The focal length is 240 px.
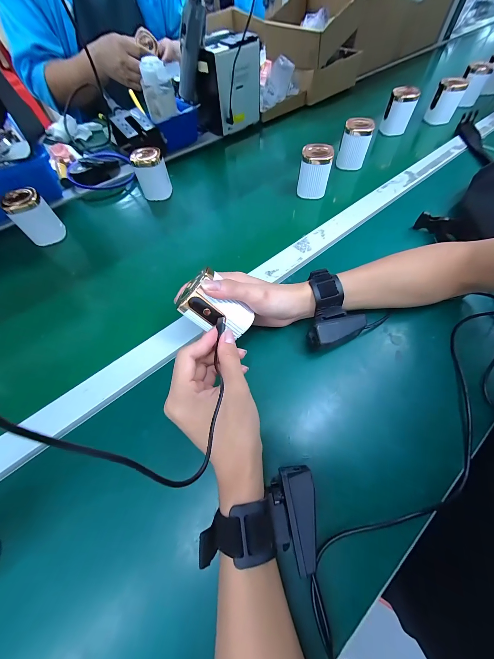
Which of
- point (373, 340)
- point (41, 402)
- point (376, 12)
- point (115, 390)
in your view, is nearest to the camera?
point (115, 390)

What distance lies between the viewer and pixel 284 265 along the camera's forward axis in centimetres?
37.7

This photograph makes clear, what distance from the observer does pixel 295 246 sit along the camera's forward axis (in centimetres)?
39.6

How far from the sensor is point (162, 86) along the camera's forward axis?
19.39 inches

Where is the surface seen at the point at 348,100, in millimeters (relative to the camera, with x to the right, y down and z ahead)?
(301, -682, 712)

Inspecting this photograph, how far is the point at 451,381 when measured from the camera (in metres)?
0.286

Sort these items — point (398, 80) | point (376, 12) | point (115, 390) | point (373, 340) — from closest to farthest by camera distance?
point (115, 390), point (373, 340), point (376, 12), point (398, 80)

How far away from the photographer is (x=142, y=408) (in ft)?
0.955

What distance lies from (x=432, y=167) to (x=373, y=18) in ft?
1.627

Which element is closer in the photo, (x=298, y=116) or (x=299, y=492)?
(x=299, y=492)

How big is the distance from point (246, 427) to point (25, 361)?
0.457m

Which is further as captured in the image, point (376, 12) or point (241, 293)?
point (376, 12)

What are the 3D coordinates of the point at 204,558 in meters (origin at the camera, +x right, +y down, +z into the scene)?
(-0.031, 0.167, 0.175)

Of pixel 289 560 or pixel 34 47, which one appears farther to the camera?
pixel 34 47

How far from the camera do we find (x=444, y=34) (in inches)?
34.43

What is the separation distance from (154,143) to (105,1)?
22.00 inches

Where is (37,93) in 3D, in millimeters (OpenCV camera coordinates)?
(-631, -710, 722)

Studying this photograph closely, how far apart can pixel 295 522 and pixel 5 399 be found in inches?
18.88

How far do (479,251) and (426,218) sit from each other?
0.153m

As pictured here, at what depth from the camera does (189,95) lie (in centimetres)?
56.1

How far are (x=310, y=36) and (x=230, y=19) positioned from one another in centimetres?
79.2

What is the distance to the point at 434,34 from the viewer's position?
838 millimetres

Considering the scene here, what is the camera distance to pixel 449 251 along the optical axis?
0.954ft
